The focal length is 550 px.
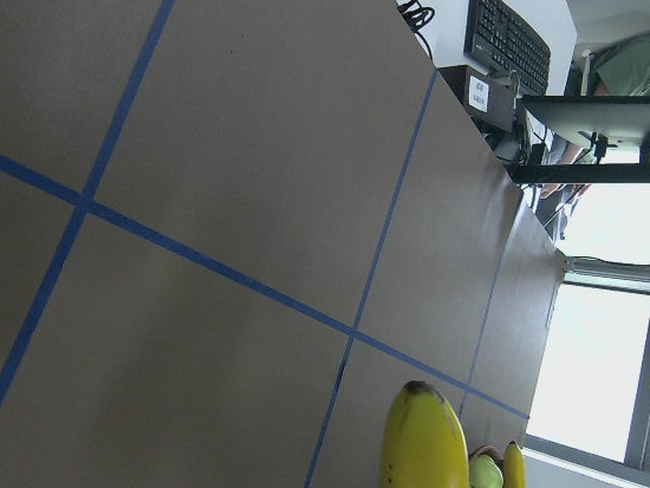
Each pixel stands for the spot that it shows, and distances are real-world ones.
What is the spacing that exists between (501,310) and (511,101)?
417mm

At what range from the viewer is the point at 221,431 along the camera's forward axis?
0.54 m

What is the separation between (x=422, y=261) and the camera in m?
0.82

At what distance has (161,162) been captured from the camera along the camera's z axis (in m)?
0.46

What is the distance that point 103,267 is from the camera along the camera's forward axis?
0.42 metres

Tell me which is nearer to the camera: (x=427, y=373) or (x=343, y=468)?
(x=343, y=468)

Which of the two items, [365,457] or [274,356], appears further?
[365,457]

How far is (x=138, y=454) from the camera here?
464 mm

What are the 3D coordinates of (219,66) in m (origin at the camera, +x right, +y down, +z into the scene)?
(-0.095, -0.160, 0.493)

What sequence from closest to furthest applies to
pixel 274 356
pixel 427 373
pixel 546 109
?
1. pixel 274 356
2. pixel 427 373
3. pixel 546 109

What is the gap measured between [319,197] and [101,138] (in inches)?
10.46

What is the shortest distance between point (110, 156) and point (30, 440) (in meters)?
0.22

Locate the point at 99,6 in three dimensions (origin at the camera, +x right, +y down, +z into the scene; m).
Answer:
(-0.167, -0.176, 0.402)

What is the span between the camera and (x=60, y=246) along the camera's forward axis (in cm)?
39.5

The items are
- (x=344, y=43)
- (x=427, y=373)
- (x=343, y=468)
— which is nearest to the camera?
(x=344, y=43)

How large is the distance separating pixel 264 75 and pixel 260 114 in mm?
38

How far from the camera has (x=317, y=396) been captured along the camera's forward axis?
65.3cm

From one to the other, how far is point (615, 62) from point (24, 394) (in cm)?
231.7

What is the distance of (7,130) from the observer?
36.1 cm

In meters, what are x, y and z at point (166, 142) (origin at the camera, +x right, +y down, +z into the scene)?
(-0.133, -0.085, 0.457)

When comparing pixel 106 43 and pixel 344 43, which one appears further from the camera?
pixel 344 43

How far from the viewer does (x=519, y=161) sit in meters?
1.22

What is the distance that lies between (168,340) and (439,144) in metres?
0.52
